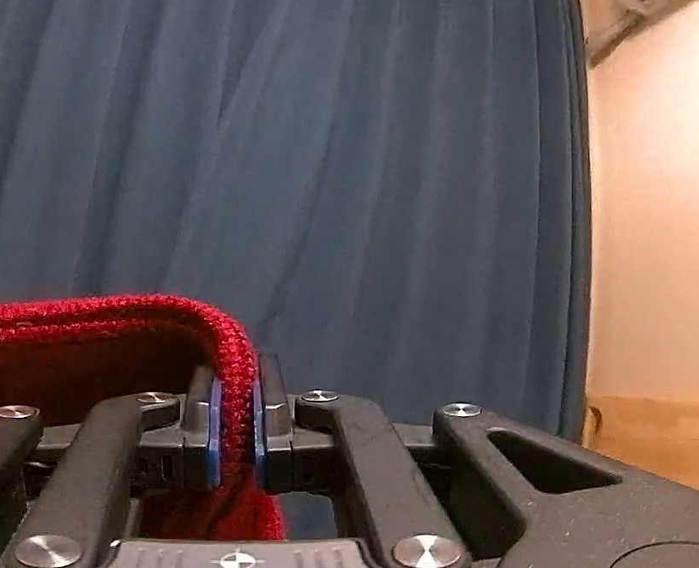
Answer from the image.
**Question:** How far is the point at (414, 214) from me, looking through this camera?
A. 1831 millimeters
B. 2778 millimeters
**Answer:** A.

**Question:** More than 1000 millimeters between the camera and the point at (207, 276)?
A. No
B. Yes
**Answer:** B.

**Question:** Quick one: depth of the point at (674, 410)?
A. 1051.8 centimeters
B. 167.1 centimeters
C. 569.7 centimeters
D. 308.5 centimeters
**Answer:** B.

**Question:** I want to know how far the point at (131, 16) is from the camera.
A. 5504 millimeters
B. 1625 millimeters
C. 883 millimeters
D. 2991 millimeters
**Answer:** B.

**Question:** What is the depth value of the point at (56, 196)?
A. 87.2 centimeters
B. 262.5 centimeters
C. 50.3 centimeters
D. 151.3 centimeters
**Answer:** D.

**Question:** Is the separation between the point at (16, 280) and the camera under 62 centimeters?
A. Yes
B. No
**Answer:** B.

